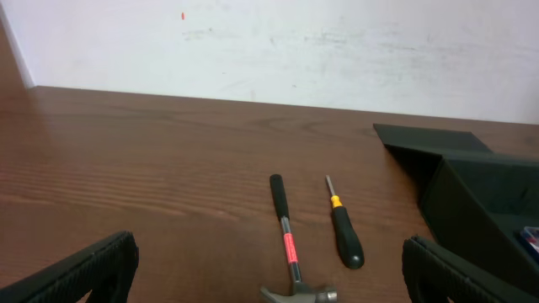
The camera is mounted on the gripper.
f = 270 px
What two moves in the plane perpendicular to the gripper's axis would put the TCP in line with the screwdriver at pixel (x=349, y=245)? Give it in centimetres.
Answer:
8.0 cm to the right; 13.7 cm down.
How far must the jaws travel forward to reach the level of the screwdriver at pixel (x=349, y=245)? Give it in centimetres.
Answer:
Approx. 13.8 cm.
